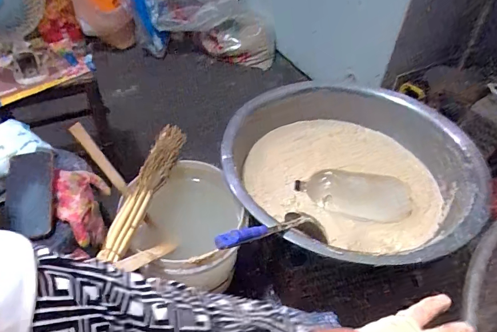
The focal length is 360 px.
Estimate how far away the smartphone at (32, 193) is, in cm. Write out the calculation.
Edges: (38, 147), (35, 239)
Physical size across the view ≈ 16.5 cm
Apparent size = √((38 - 35)² + (239 - 147)²) = 92 px
Depth = focal length · physical size / apparent size = 360 · 16.5 / 92 = 64.6 cm
